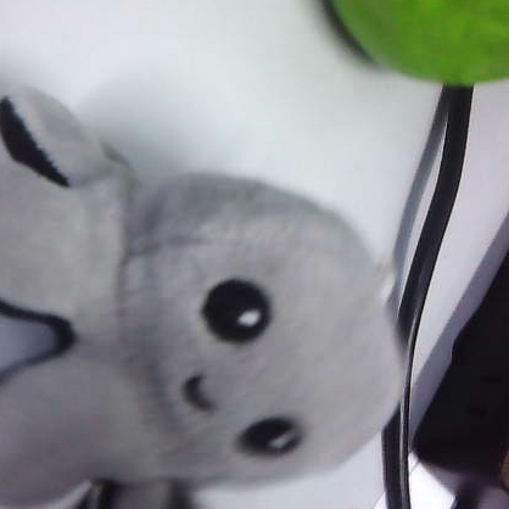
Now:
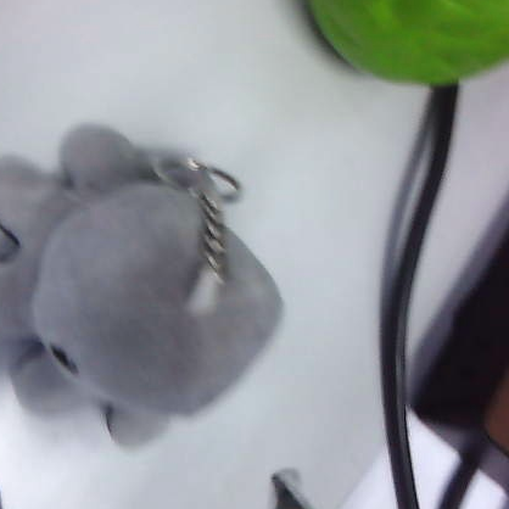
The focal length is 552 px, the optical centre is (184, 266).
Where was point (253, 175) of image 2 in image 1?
[255, 177]
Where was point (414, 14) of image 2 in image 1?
out of view
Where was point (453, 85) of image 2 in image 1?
[469, 87]
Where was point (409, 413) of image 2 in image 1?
[409, 455]
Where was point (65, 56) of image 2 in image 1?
[36, 9]
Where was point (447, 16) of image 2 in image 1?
out of view
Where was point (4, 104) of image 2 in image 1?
out of view
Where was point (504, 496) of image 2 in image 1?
out of view
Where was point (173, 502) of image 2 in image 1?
out of view
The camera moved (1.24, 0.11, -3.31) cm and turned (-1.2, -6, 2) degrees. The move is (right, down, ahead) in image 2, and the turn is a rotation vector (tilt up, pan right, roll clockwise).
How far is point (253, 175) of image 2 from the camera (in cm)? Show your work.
Same point in image 1: (255, 177)
Lens distortion: small
Corrected for the turn = (255, 177) rotated by (1.2, 6, -2) degrees = (312, 160)
Shift in x = 312 - 253 = 59 px
Pixels from centre = 312 - 184 = 128 px
Depth = (focal length · move right - pixels from centre · move ahead) / shift = (552 · 1.24 - 128 · (-3.31)) / 59 = (684.48 - (-423.68)) / 59 = 1108.16 / 59 = 18.8 cm
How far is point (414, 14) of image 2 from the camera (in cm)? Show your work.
Same point in image 1: out of view, so can't triangulate
Estimated depth ≈ 15.2 cm
